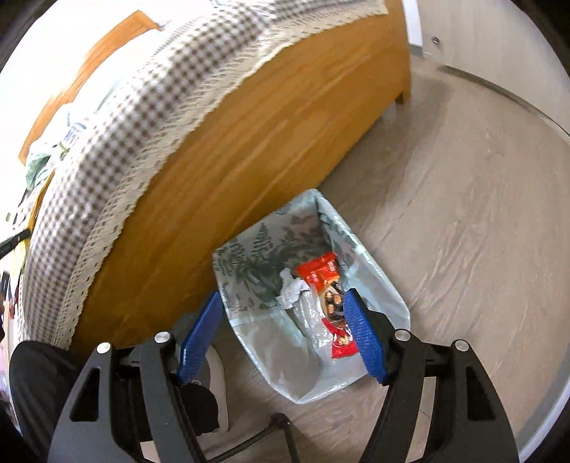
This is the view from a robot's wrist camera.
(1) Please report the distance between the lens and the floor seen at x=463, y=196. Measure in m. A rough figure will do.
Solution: Somewhere near 0.38 meters.
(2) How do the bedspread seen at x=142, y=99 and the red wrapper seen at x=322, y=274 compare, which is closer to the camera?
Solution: The closer one is the bedspread.
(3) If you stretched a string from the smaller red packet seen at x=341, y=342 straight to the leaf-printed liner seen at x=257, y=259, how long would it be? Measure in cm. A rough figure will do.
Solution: It's about 23 centimeters.
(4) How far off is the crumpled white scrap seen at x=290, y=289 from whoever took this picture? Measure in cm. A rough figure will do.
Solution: I'd estimate 43 centimeters.
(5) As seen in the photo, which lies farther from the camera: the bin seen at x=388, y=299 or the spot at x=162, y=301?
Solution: That would be the spot at x=162, y=301.
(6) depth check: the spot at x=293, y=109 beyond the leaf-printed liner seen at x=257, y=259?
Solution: No
